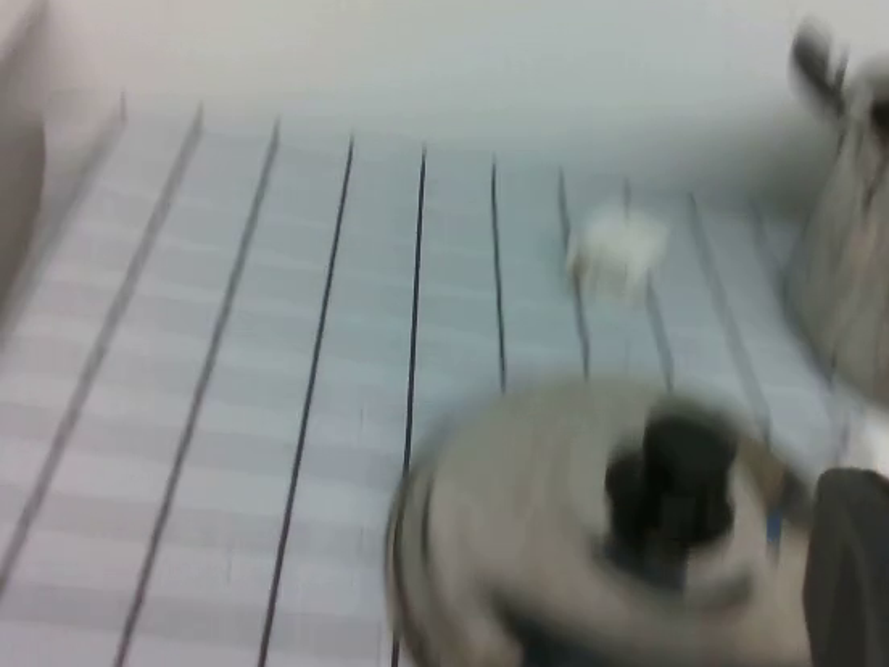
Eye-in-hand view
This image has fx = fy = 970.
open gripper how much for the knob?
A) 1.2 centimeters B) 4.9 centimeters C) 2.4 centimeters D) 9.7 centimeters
B
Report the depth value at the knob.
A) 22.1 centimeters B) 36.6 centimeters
B
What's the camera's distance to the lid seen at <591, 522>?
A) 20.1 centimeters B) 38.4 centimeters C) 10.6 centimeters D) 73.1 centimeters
B
